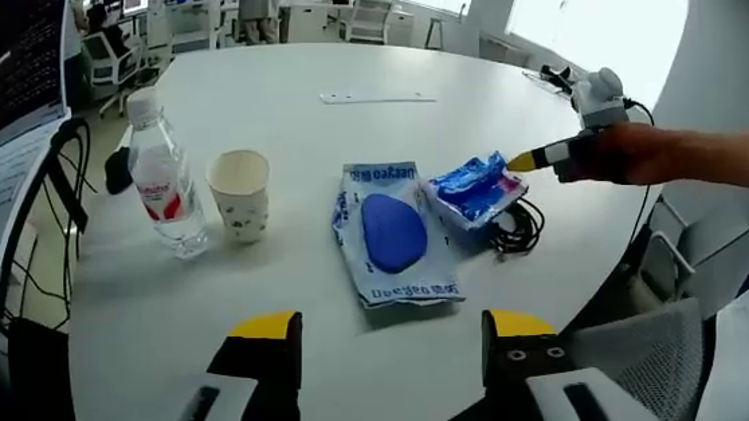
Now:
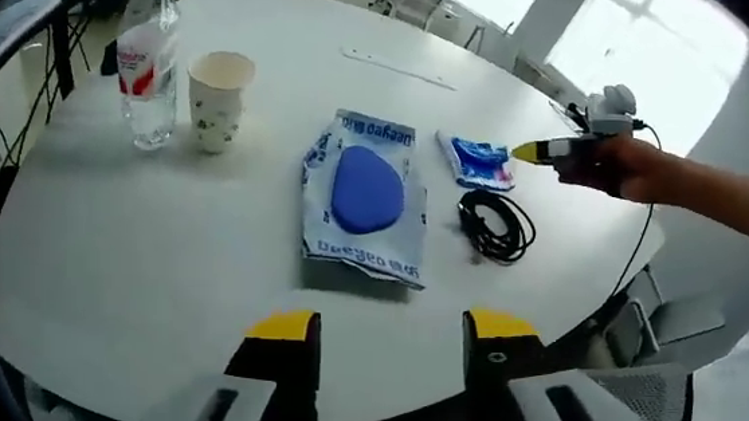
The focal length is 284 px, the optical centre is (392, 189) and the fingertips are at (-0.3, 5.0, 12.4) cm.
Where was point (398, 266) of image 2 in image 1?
[439, 289]
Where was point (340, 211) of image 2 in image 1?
[378, 258]
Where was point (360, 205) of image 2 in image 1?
[392, 247]
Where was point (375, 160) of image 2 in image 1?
[390, 202]
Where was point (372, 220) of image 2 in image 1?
[406, 256]
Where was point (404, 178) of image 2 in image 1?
[419, 209]
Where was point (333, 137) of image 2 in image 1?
[348, 194]
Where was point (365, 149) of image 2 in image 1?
[379, 195]
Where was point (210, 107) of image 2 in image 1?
[240, 209]
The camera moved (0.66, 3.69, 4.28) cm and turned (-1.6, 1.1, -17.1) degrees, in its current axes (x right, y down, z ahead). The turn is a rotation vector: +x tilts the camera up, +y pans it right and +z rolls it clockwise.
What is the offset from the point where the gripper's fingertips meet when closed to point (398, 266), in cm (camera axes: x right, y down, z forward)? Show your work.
In image 1: (439, 289)
Lens distortion: too large to triangulate
Estimated depth ~ 22.8 cm
Right of the camera ~ 0.5 cm
Down from the camera ~ 6.4 cm
Offset = (right, down, depth) - fingertips = (0.5, 6.4, 22.8) - (-0.3, 5.0, 12.4) = (0.8, 1.4, 10.4) cm
Between the fingers? no
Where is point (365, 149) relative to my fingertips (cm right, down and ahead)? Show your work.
In image 1: (379, 195)
Lens distortion: small
Without the rotation = (379, 195) rotated by (1.6, -1.1, 17.1) degrees = (374, 182)
Disparity in y = 182 - 149 = 33 px
Pixels from centre = 182 - 189 = -7 px
Depth = (focal length * move down - pixels from centre * move ahead) / disparity = (284 * 3.69 - (-7) * 4.28) / 33 = (1047.96 - (-29.96)) / 33 = 1077.92 / 33 = 32.7 cm
Right of the camera = (x - centre x) * depth / focal length = (365 - 392) * 32.7 / 284 = -3.1 cm
Down from the camera = (y - centre y) * depth / focal length = (149 - 189) * 32.7 / 284 = -4.6 cm
Offset = (right, down, depth) - fingertips = (-3.1, -4.6, 32.7) - (-0.3, 5.0, 12.4) = (-2.8, -9.6, 20.3) cm
Between the fingers? no
